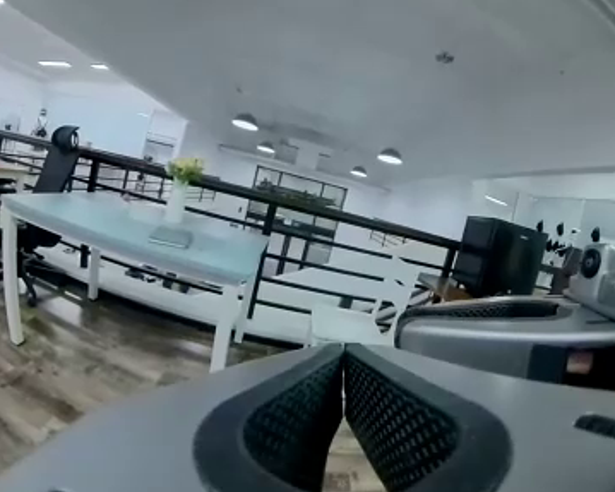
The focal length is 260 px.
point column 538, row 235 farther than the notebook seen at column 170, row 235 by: 0.23 meters
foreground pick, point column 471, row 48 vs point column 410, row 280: point column 410, row 280
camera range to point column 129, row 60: 3.00 meters
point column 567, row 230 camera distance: 3.57 meters
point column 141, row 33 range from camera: 2.79 meters
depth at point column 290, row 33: 3.34 meters
